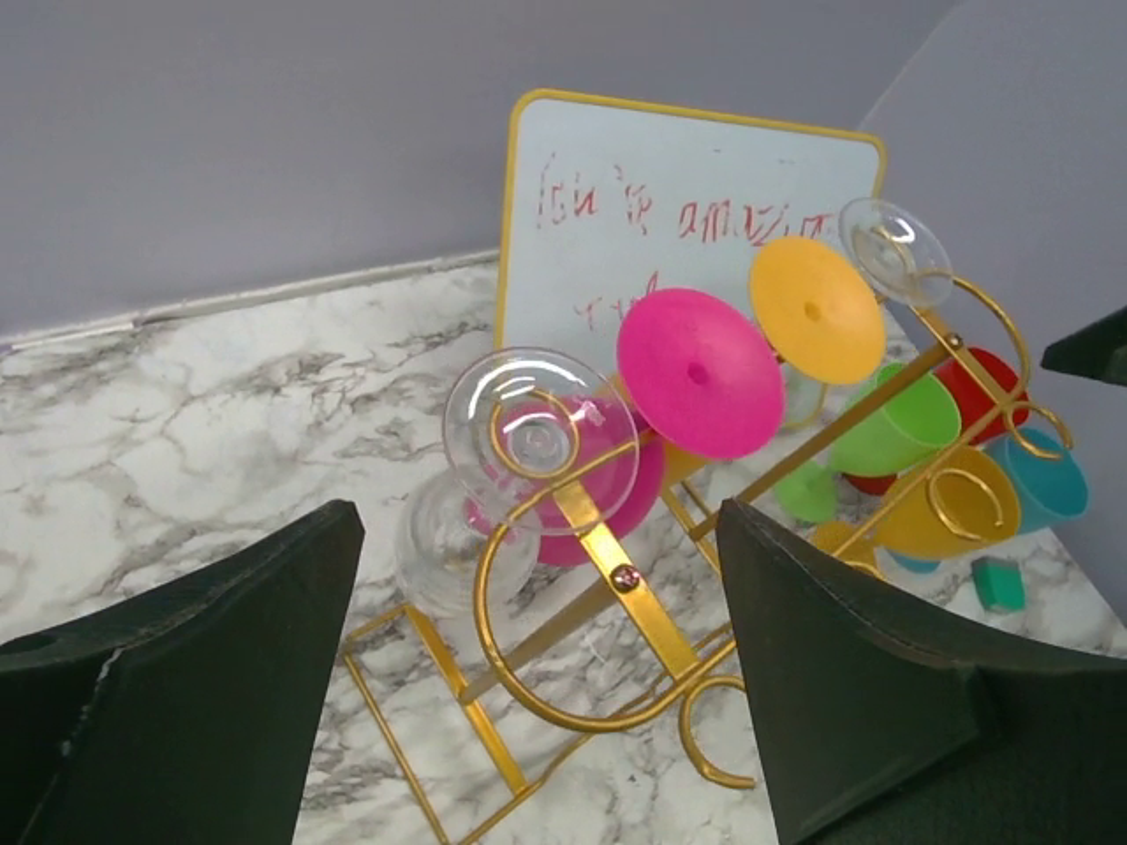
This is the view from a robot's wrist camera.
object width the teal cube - 4.6 centimeters.
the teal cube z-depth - 69.5 centimeters.
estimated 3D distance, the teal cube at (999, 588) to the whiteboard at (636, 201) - 53.5 centimeters.
